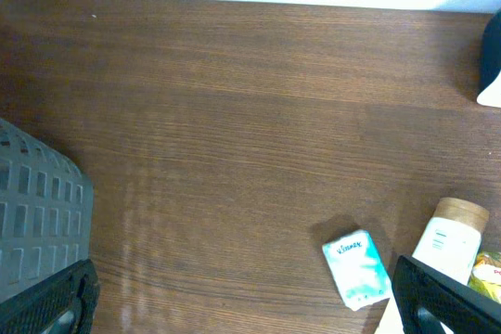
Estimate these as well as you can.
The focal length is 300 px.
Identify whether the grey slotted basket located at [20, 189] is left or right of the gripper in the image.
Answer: I'd say left.
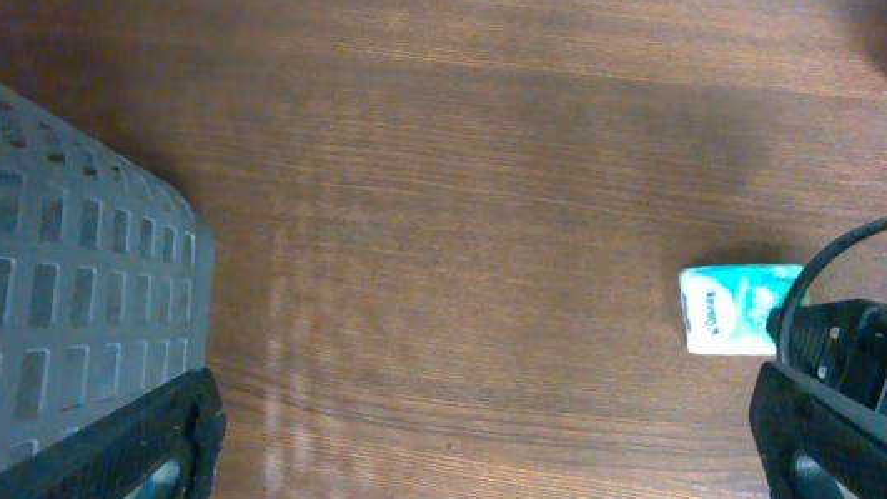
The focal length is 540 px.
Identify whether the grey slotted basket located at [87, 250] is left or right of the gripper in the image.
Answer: I'd say left.
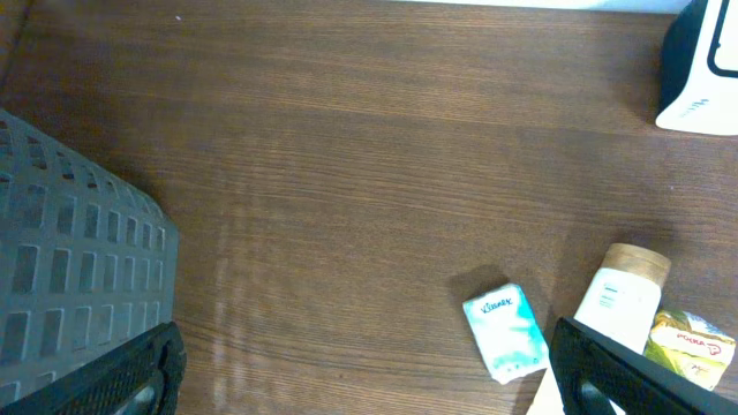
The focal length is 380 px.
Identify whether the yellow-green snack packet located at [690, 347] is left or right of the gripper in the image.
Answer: I'd say right.
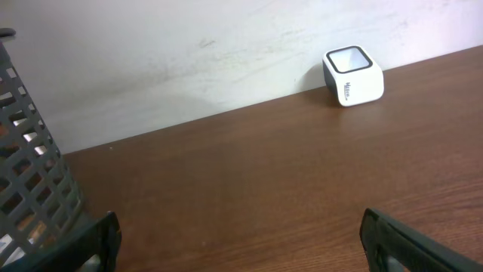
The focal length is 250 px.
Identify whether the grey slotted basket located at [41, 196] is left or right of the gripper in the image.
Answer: I'd say left.
